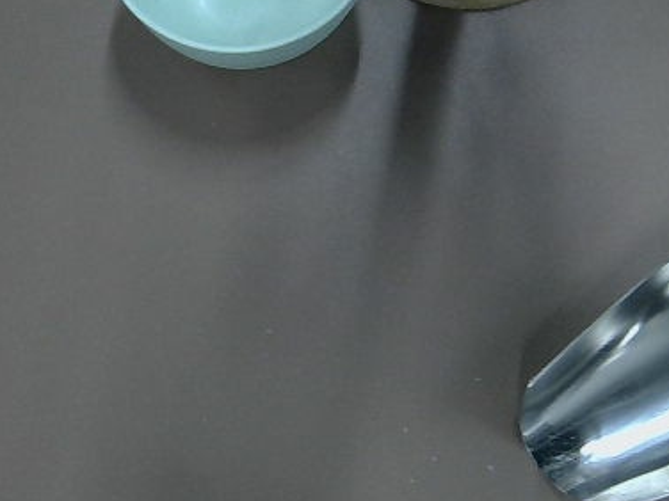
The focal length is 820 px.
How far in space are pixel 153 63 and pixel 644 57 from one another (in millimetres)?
261

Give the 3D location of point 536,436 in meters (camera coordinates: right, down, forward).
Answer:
(0.095, 0.088, 0.388)

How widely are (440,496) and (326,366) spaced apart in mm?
83

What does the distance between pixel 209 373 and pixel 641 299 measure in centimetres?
20.8

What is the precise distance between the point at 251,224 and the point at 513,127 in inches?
5.72

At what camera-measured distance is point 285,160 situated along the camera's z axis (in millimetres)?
435

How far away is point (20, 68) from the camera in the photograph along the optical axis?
0.452 meters

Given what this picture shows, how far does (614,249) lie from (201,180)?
0.214 meters

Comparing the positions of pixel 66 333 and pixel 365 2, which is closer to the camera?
pixel 66 333

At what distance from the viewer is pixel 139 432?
39.9 centimetres

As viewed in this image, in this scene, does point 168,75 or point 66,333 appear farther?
point 168,75

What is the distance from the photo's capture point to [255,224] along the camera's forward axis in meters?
0.427

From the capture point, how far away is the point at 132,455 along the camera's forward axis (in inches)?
15.60

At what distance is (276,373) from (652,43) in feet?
0.863

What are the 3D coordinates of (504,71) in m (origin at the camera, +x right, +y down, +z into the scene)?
(0.089, -0.094, 0.446)

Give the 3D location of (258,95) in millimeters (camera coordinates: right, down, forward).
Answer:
(-41, -83, 445)

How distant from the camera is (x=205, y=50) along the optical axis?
1.273 feet

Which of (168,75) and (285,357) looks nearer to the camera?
(285,357)

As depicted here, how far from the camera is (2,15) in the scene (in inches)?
18.12

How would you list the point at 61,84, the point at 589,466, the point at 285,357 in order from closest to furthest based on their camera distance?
the point at 589,466 → the point at 285,357 → the point at 61,84

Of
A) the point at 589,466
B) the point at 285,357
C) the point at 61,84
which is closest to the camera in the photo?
the point at 589,466

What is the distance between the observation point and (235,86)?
0.447m

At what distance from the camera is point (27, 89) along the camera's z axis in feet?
1.471
